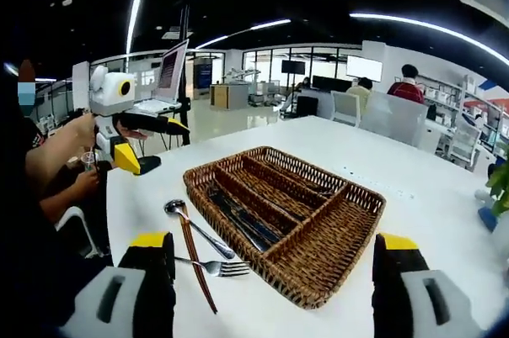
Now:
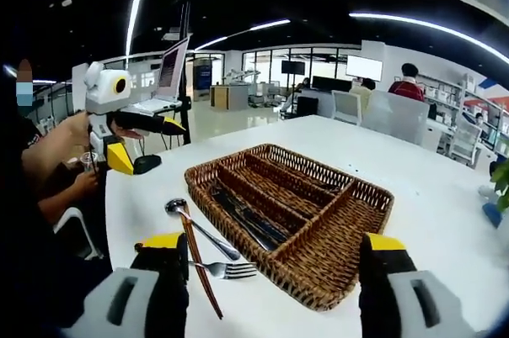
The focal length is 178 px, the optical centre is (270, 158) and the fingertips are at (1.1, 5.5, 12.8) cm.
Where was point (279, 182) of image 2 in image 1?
[274, 184]
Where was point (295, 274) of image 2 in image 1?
[284, 273]
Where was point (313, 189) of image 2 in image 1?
[307, 192]
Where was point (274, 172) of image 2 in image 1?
[269, 175]
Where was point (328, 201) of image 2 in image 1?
[320, 204]
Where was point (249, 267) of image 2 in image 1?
[242, 265]
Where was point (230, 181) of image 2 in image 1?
[227, 183]
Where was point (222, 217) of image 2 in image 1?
[218, 218]
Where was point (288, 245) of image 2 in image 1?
[279, 246]
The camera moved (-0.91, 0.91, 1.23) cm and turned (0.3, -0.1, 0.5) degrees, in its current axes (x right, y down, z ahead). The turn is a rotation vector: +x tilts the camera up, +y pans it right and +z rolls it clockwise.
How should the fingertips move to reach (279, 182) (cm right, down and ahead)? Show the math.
In image 1: (274, 184)
Lens distortion: small
Without the rotation = (274, 184) rotated by (-0.3, 0.1, -0.5) degrees = (275, 185)
Disparity in x = 275 - 279 = -4 px, too small to triangulate
Depth by eye ~ 38.1 cm
Right of the camera ~ 2.0 cm
Down from the camera ~ 5.3 cm
Offset = (right, down, depth) - fingertips = (2.0, 5.3, 38.1) - (1.1, 5.5, 12.8) = (0.9, -0.2, 25.3) cm
If I closed now, would that point be between the fingertips? no
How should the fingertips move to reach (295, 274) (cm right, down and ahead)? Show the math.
In image 1: (284, 273)
Lens distortion: too large to triangulate
Depth by eye ~ 15.6 cm
Right of the camera ~ 2.6 cm
Down from the camera ~ 12.2 cm
Offset = (right, down, depth) - fingertips = (2.6, 12.2, 15.6) - (1.1, 5.5, 12.8) = (1.5, 6.7, 2.8) cm
If I closed now, would that point be between the fingertips? no
